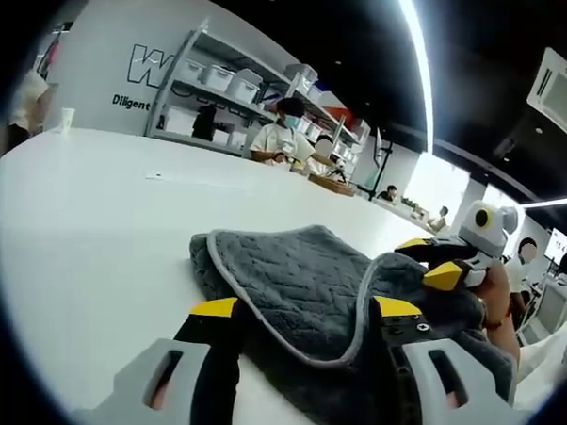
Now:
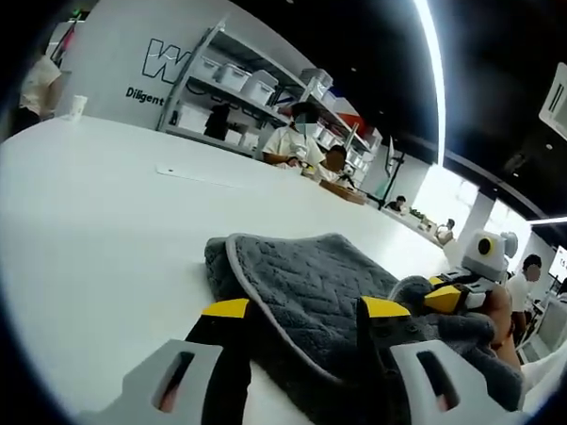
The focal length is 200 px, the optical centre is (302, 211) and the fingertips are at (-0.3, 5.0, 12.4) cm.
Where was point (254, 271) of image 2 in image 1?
[234, 262]
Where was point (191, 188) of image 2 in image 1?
[179, 191]
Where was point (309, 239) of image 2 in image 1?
[290, 232]
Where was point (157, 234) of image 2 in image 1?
[146, 234]
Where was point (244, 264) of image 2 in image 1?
[223, 255]
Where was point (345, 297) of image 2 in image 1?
[323, 284]
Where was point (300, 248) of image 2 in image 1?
[281, 240]
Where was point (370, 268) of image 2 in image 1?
[352, 256]
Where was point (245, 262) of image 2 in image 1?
[224, 253]
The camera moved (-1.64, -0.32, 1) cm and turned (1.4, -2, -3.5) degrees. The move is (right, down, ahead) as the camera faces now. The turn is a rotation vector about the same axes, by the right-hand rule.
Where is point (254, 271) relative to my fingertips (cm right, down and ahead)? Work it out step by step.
Match in image 1: (234, 262)
Lens distortion: too large to triangulate
Depth by eye ~ 13.7 cm
Right of the camera ~ -3.5 cm
Down from the camera ~ 4.4 cm
From the fingertips = (right, down, depth) - fingertips = (-3.5, 4.4, 13.7) - (-0.3, 5.0, 12.4) = (-3.2, -0.6, 1.3) cm
Is that point where the fingertips would close? maybe
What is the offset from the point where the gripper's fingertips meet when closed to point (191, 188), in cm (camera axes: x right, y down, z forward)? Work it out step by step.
Match in image 1: (179, 191)
Lens distortion: too large to triangulate
Depth by eye ~ 28.7 cm
Right of the camera ~ -18.0 cm
Down from the camera ~ -3.6 cm
From the fingertips = (right, down, depth) - fingertips = (-18.0, -3.6, 28.7) - (-0.3, 5.0, 12.4) = (-17.7, -8.6, 16.3) cm
Is that point where the fingertips would close? no
